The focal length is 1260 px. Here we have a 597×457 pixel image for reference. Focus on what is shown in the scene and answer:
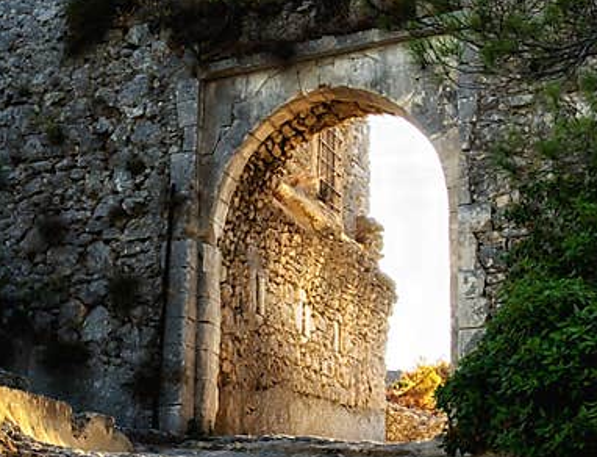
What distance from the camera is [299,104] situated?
416 inches

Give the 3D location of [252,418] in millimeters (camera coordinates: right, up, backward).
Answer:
(-430, -1773, -11680)

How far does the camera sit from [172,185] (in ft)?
34.9

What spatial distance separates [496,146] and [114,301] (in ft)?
11.2

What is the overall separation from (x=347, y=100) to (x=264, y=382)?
9.99 ft

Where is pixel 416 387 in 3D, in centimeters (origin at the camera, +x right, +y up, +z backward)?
(175, -237, -1889)

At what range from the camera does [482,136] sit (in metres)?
9.56

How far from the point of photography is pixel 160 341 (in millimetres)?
10322

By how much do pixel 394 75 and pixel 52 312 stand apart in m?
3.52

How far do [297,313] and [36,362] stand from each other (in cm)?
339

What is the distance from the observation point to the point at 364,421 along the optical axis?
1531 centimetres

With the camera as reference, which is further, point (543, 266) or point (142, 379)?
point (142, 379)

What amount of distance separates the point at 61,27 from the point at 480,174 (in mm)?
4365

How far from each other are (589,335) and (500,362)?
23.5 inches

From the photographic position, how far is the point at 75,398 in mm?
10427

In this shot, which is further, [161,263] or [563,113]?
[161,263]

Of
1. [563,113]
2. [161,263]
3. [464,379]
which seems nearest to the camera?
[464,379]

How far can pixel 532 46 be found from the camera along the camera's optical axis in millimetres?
6697

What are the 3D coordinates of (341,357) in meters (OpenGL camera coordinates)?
(0.49, -1.50, -14.61)

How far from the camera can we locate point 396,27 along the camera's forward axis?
9.90 meters

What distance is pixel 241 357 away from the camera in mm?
11537

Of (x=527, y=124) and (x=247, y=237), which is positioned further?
(x=247, y=237)

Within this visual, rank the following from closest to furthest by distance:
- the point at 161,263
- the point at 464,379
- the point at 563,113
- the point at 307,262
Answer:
1. the point at 464,379
2. the point at 563,113
3. the point at 161,263
4. the point at 307,262
